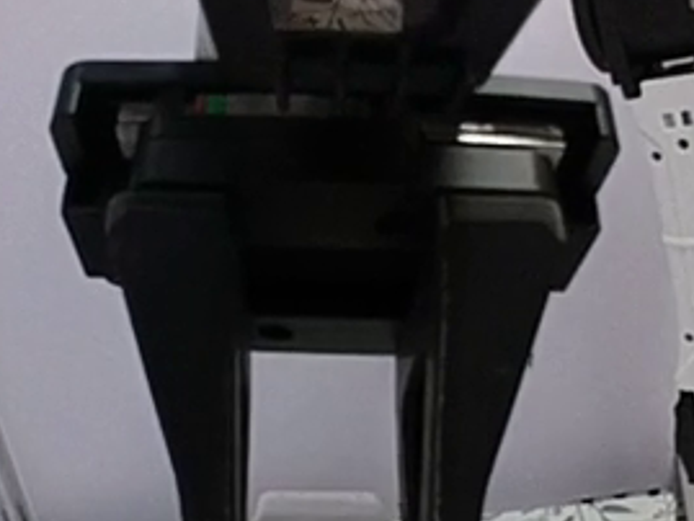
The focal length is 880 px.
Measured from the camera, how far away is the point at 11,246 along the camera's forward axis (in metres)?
0.895

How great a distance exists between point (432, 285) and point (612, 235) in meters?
0.603

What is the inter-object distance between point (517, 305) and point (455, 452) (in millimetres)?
25

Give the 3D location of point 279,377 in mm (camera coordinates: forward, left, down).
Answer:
(824, 63, 111)

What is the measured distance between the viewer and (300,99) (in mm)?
145

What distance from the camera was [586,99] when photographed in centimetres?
15.2

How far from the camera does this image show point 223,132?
0.142m

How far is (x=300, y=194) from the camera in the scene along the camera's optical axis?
14.2 cm

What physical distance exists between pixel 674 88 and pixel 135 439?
0.670 meters

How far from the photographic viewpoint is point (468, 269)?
13.7 cm

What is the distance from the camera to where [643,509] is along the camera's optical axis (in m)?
0.664

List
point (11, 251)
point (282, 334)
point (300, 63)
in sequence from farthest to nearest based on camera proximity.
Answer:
1. point (11, 251)
2. point (282, 334)
3. point (300, 63)

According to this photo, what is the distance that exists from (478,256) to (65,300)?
81.5cm

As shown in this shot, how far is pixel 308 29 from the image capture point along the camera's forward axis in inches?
3.89

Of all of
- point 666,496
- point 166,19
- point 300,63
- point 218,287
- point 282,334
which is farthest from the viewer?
point 166,19

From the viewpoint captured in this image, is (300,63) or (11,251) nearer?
(300,63)

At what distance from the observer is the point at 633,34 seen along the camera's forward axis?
43.3 cm

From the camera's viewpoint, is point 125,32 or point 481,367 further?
point 125,32

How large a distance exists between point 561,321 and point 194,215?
2.096 feet

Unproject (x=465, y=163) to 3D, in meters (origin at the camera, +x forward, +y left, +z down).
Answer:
(0.143, -0.019, -0.016)

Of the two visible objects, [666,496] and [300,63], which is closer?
[300,63]

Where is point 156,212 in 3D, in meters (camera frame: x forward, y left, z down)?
(0.134, 0.030, -0.007)
